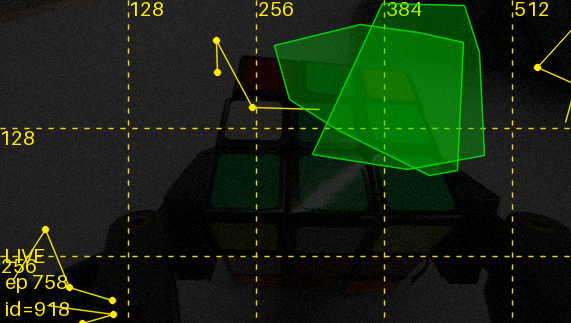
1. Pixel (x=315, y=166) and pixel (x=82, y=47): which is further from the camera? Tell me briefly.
Pixel (x=82, y=47) is further.
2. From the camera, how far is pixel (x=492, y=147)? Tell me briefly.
Roughly 16.2cm.
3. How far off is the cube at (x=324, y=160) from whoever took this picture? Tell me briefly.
That's 7.4cm.
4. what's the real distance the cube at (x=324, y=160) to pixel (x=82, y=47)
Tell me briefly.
About 24.6cm.
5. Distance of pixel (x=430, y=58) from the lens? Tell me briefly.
The depth is 22.1cm.
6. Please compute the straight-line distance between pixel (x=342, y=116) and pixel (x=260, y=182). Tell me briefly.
Roughly 3.1cm.
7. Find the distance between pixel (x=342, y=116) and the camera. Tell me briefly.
Maybe 8.2cm.
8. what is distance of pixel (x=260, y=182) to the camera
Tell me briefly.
Roughly 7.0cm.
